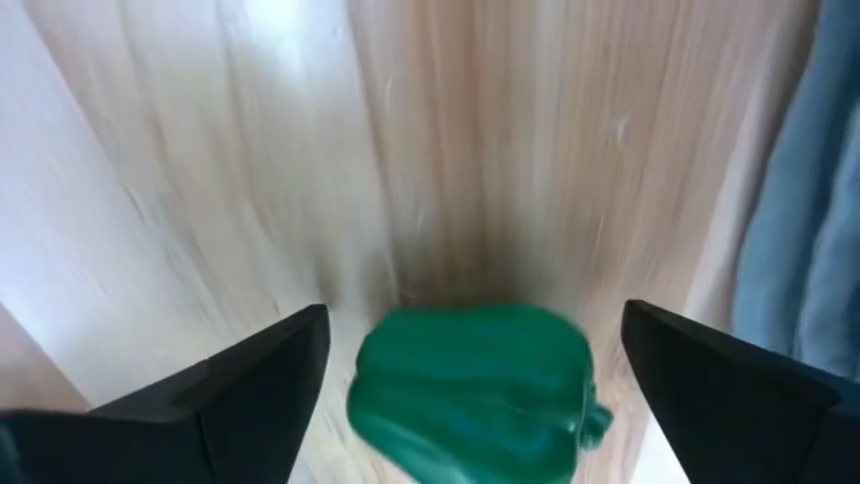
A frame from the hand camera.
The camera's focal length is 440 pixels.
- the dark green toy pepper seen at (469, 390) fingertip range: 2cm
